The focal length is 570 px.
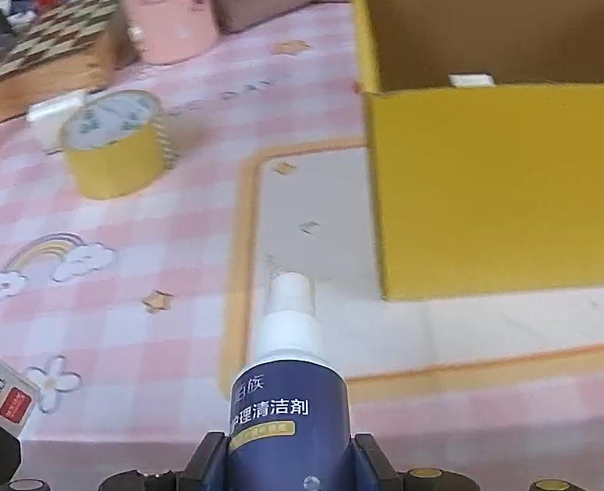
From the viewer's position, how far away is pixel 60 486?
27.8cm

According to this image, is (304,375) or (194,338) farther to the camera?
(194,338)

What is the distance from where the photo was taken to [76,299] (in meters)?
0.337

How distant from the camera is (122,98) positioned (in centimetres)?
44.6

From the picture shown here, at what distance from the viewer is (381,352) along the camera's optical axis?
0.276 meters

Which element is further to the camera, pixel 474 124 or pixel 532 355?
pixel 532 355

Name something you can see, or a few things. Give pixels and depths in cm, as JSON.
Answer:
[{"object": "navy spray bottle", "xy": [288, 453], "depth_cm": 12.2}]

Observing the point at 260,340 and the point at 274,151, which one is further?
the point at 274,151

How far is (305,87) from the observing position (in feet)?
1.592

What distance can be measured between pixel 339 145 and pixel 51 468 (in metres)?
0.282

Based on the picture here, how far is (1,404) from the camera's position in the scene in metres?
0.155

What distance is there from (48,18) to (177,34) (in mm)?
248

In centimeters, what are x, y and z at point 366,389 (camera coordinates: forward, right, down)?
(26.2, 3.0, 6.6)

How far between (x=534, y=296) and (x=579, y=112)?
0.354 ft

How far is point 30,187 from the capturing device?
0.447m

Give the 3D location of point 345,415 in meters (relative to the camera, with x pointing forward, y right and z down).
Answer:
(0.138, 0.011, 0.041)

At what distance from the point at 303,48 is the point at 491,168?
359mm

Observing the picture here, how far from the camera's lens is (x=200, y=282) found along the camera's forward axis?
12.97 inches
